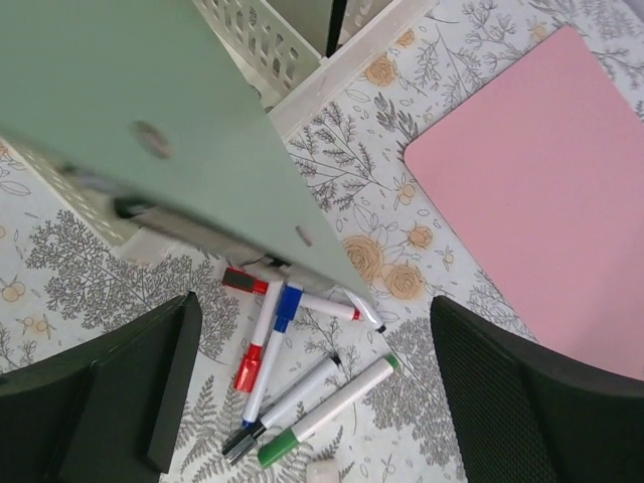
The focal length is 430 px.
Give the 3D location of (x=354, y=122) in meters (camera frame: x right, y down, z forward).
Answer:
(0.026, -0.097, 0.353)

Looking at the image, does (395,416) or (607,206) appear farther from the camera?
(607,206)

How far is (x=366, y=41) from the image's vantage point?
0.946 feet

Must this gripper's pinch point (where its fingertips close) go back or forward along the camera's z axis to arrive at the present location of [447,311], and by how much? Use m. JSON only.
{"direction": "back", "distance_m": 0.021}

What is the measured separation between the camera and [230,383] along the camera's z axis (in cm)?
31.1

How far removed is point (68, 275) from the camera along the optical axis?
0.301m

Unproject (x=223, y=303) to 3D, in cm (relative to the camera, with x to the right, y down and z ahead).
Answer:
(-7.2, 4.6, 31.7)

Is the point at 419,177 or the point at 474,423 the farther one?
the point at 419,177

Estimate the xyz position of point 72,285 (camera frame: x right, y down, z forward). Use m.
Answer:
(-0.175, 0.031, 0.300)

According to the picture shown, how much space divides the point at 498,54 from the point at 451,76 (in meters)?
0.053

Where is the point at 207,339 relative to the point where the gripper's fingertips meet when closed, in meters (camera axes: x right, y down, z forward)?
(-0.080, 0.051, 0.163)

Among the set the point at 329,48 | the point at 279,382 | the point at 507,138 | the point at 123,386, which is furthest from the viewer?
the point at 507,138

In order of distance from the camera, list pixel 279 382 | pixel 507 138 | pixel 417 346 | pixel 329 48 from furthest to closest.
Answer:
pixel 507 138
pixel 417 346
pixel 279 382
pixel 329 48

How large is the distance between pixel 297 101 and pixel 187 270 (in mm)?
144

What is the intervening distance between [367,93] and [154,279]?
22.3 centimetres

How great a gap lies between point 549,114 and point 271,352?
31.6 centimetres

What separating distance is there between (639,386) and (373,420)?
0.917 ft

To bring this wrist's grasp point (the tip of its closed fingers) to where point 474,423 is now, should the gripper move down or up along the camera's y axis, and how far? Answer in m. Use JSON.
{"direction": "down", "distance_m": 0.024}

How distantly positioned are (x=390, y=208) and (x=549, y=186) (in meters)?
0.147

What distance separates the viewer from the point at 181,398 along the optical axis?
0.419 feet

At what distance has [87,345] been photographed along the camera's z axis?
0.097 meters

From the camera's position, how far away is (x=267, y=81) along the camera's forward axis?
33.6 cm

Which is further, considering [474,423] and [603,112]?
[603,112]

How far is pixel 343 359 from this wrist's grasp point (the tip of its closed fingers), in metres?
0.193

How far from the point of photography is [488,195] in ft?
1.194

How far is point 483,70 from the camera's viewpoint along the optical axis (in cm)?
38.1

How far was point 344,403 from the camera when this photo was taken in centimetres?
31.5
